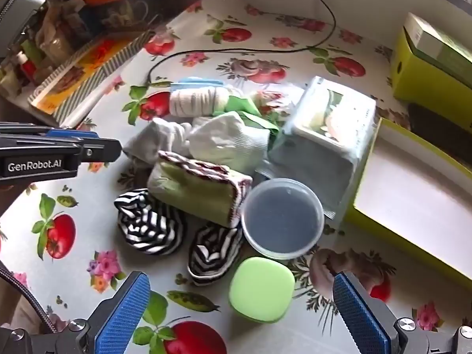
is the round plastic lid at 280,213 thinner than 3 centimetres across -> no
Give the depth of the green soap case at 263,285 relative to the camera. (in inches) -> 7.0
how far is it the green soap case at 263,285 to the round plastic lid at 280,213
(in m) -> 0.063
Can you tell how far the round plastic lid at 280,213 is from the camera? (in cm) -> 20.5
